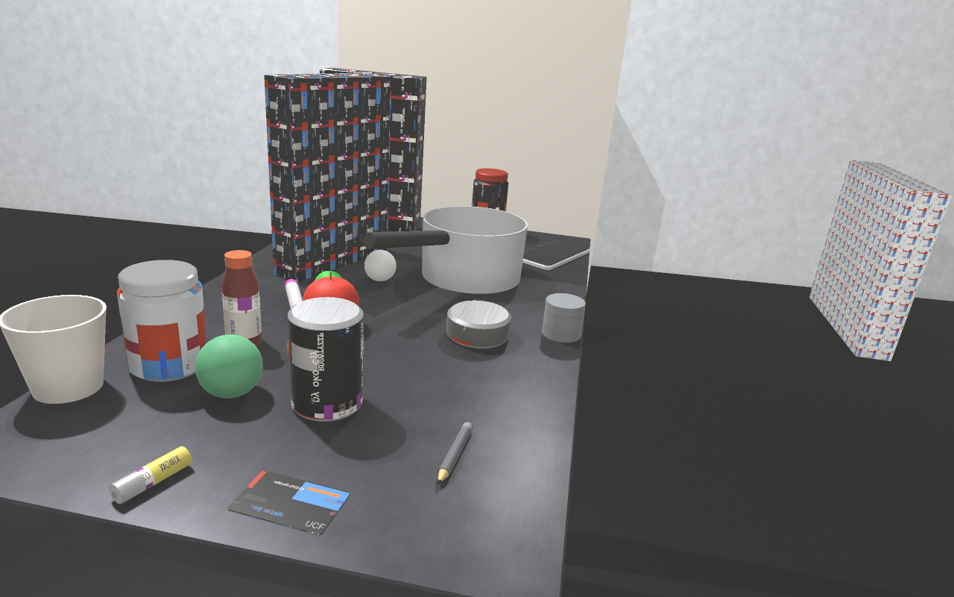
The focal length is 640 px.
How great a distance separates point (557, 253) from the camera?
1194mm

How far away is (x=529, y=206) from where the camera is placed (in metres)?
1.39

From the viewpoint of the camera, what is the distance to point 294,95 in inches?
34.94

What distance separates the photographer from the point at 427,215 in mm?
1060

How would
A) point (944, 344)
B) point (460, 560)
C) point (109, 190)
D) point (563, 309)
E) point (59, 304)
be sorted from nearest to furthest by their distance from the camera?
point (460, 560) < point (59, 304) < point (563, 309) < point (944, 344) < point (109, 190)

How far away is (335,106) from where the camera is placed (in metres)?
0.96

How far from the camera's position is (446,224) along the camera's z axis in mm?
1112

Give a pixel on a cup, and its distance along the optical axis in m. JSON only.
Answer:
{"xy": [58, 352], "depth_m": 0.621}

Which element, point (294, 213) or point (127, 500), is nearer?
point (127, 500)

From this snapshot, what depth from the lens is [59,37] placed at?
3.76 m

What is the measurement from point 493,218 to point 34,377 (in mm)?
705

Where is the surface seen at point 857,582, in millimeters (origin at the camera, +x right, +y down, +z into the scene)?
(1041, 776, 1759)

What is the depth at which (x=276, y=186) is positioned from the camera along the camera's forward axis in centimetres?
94.8

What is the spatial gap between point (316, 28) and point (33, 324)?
3374 millimetres

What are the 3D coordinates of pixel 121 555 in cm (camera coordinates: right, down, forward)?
(-91.3, 65.9, 165.0)

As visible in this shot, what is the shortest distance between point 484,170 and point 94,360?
79.0 cm

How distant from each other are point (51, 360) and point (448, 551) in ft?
1.41

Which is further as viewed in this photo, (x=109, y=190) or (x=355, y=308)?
(x=109, y=190)

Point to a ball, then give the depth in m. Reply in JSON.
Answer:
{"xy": [229, 366], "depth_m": 0.646}
